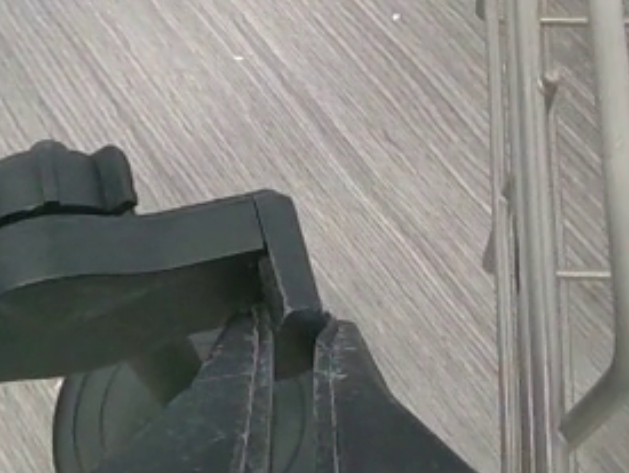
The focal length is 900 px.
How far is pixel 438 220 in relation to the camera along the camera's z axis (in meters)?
0.360

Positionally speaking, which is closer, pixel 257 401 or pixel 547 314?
pixel 257 401

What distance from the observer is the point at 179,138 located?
379 mm

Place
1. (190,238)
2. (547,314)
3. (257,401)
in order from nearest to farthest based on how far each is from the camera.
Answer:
1. (257,401)
2. (190,238)
3. (547,314)

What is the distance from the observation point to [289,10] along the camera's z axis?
0.403 metres

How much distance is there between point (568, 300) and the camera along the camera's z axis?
34.3 centimetres

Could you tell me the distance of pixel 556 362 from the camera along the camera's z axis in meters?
0.177

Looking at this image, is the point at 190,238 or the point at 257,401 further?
the point at 190,238

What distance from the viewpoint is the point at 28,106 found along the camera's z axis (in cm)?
38.8

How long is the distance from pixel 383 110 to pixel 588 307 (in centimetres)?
11.7

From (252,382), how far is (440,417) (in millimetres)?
230

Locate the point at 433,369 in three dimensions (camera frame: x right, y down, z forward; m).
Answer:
(0.045, 0.050, 0.336)

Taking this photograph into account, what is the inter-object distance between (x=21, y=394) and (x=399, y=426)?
273mm

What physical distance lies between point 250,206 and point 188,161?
0.243 metres

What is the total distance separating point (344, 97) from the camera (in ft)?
1.260

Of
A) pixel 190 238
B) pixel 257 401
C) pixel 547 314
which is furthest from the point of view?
pixel 547 314

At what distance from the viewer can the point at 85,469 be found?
0.313 meters

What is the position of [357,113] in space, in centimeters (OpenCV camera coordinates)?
(1.8, -5.2, 38.1)

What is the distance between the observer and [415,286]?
0.349 meters

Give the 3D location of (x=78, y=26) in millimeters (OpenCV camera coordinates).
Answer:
(-107, -95, 404)
